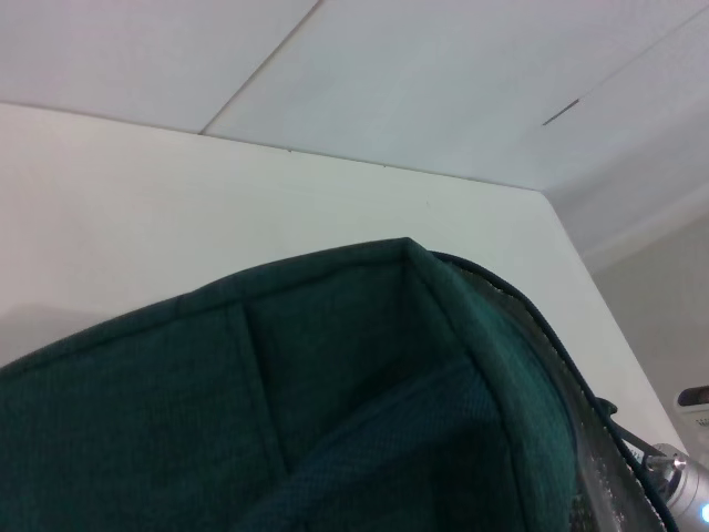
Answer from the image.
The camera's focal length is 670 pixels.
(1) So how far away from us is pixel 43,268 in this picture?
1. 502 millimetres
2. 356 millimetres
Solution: 2. 356 millimetres
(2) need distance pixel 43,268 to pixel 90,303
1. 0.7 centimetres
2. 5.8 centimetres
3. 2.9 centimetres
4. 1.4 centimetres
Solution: 3. 2.9 centimetres
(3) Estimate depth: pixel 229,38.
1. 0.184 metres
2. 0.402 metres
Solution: 2. 0.402 metres
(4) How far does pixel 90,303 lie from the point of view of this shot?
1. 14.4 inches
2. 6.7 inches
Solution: 1. 14.4 inches
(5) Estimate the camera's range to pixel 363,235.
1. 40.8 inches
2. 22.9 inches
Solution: 2. 22.9 inches
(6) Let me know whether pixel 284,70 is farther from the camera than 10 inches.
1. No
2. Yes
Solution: 2. Yes
